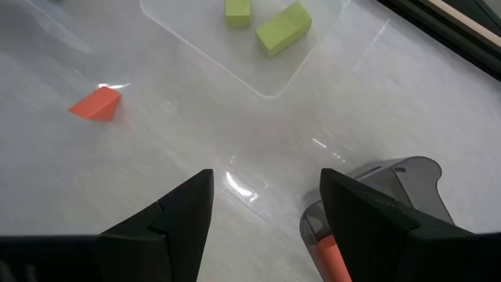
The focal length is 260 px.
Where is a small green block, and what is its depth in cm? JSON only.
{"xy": [237, 14], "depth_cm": 29.4}
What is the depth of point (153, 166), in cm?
33.4
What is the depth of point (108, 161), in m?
0.341
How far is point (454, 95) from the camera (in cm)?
29.8
